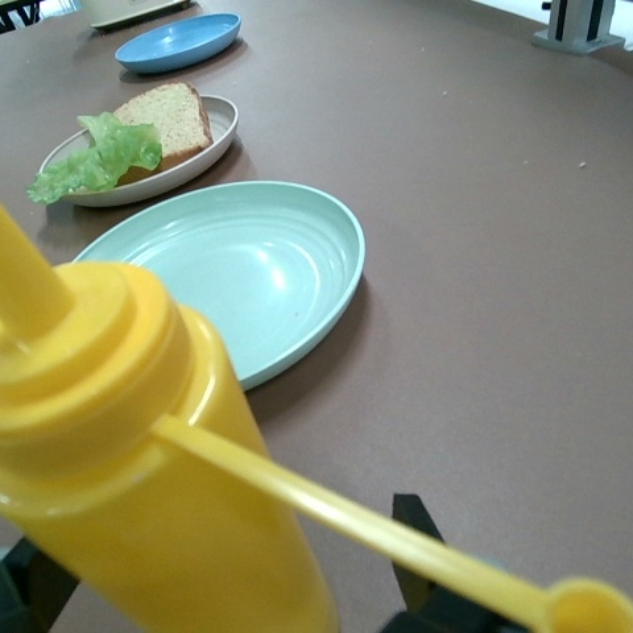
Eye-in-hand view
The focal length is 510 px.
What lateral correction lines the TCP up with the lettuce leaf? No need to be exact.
left 14 centimetres

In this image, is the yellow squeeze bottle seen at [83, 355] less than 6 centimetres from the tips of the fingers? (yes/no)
no

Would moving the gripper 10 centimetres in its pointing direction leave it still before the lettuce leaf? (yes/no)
yes

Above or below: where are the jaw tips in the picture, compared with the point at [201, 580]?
above

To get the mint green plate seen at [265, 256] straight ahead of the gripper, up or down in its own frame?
up

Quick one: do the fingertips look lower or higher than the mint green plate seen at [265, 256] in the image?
lower

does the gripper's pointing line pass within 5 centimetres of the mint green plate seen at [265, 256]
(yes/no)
no

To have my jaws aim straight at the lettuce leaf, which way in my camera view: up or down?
up

